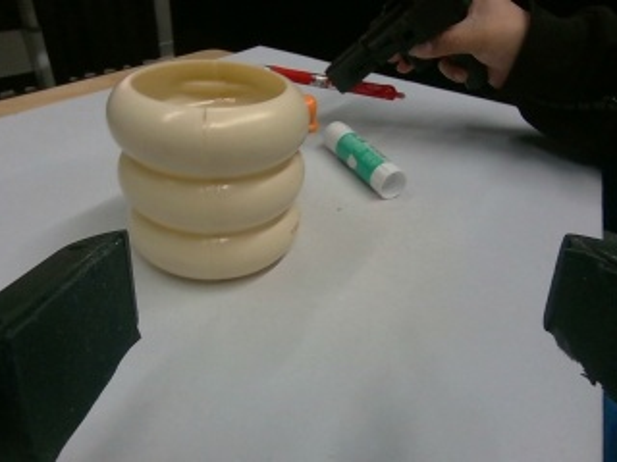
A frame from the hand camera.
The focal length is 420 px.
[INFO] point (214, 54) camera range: 67.6 cm
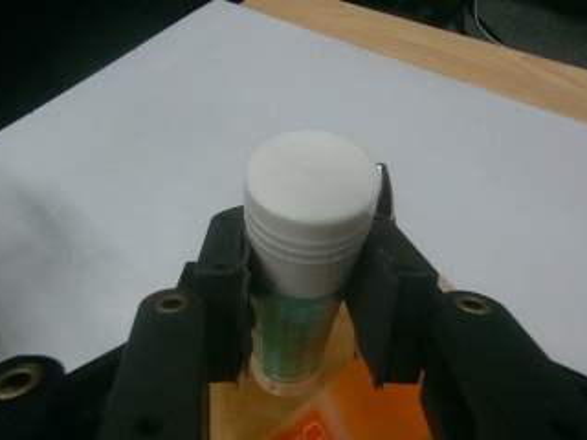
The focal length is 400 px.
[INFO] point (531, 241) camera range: 24.7 cm
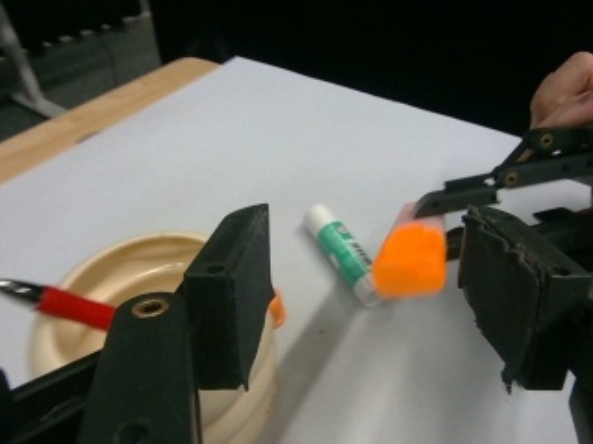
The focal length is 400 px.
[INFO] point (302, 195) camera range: 38.9 cm
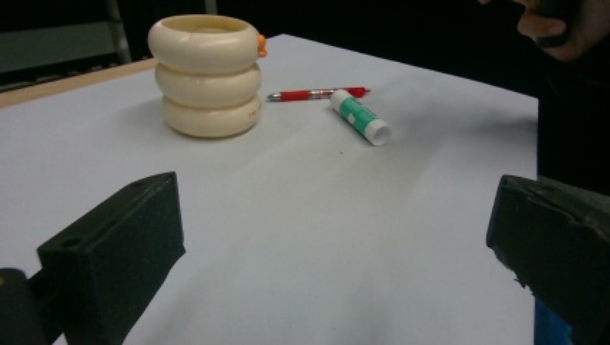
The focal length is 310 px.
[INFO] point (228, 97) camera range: 29.1 cm
